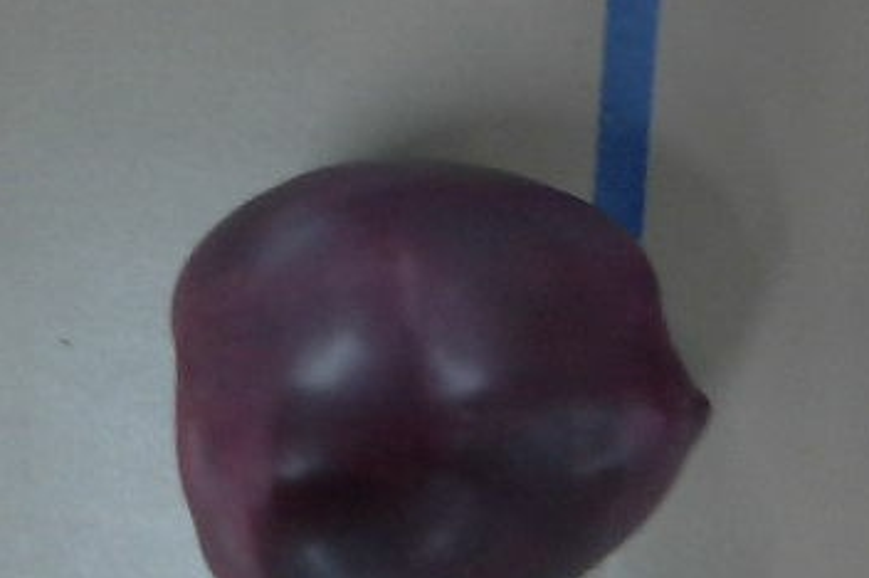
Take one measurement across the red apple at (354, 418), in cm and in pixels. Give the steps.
Real size: about 8.1 cm
Edges: (185, 489), (657, 293)
Apparent size = sqrt((657 - 185)^2 + (489 - 293)^2) = 511 px
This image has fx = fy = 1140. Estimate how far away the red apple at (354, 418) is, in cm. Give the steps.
Distance = focal length * real size / apparent size = 1140 * 8.1 / 511 = 18.1 cm
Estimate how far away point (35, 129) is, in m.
0.235
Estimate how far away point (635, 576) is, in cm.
22.9
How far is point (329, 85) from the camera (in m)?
0.224
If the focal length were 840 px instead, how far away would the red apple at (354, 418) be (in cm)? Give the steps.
Distance = focal length * real size / apparent size = 840 * 8.1 / 511 = 13.3 cm
